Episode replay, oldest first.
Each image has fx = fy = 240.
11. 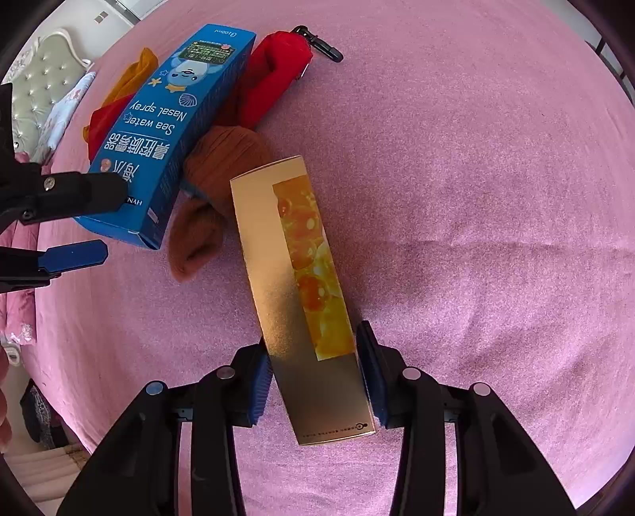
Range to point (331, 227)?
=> 129 millimeters
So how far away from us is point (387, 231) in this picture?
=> 122 millimeters
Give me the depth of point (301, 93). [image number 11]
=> 146 millimeters
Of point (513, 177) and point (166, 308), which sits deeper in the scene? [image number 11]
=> point (166, 308)
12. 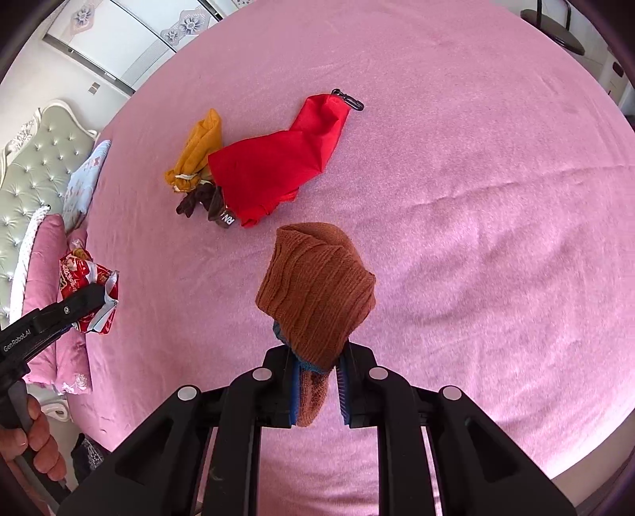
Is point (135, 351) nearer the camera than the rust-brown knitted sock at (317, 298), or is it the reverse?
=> the rust-brown knitted sock at (317, 298)
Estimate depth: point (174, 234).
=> 357 millimeters
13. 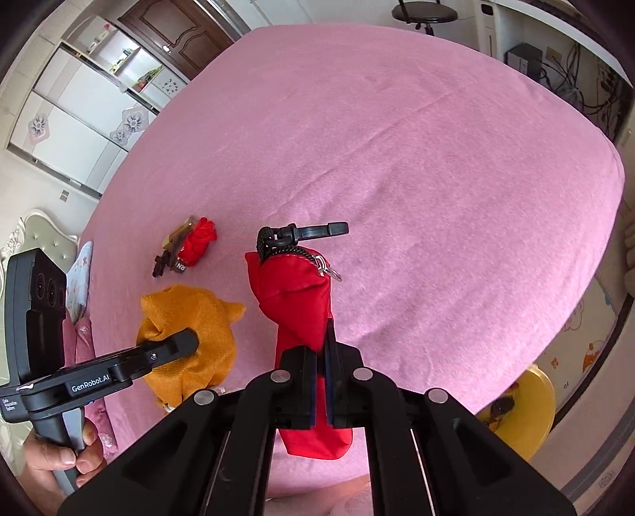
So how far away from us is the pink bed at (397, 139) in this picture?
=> 304 millimeters
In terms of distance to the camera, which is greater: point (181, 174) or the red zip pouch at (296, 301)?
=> point (181, 174)
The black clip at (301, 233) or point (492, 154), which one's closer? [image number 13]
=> the black clip at (301, 233)
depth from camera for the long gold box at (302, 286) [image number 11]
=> 95 millimeters
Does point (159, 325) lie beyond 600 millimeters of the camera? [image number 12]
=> no
